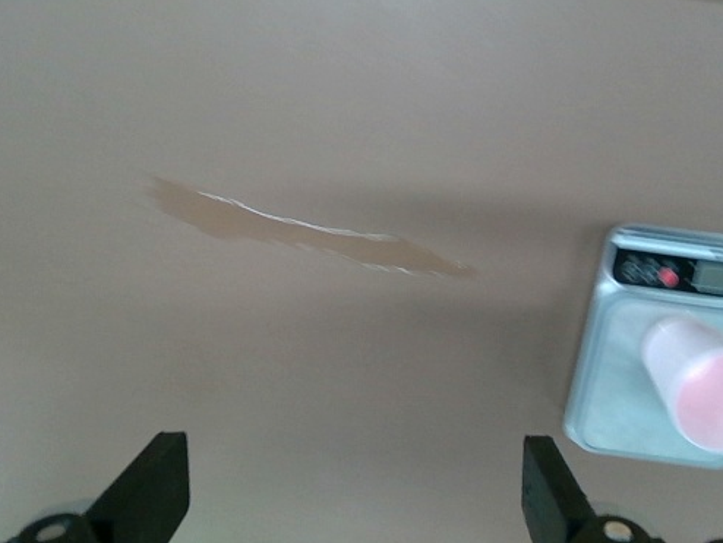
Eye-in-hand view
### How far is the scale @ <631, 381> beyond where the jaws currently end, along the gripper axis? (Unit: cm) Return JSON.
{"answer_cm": 29.4}

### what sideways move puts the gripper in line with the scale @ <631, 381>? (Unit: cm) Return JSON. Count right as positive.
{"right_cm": 20.5}

